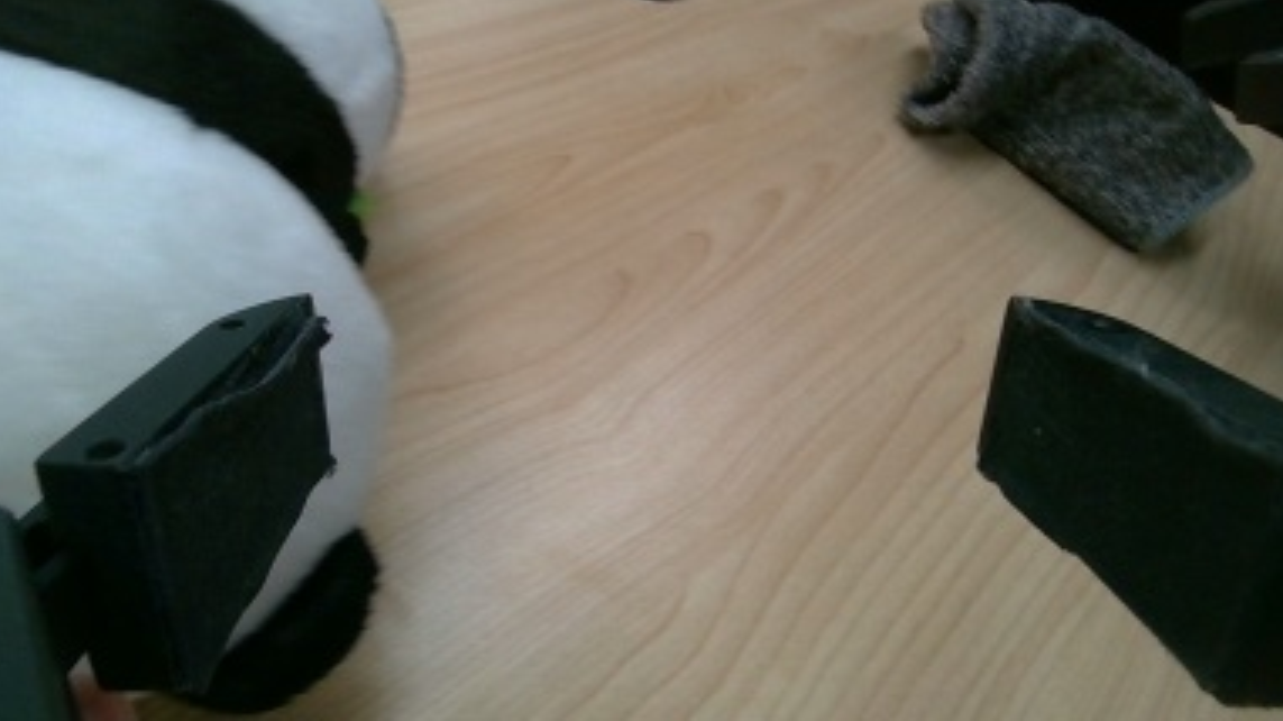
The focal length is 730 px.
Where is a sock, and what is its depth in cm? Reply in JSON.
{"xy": [1086, 106], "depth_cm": 33.8}
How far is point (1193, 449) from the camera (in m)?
0.065
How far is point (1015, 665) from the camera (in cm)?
19.8
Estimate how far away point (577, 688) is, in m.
0.176
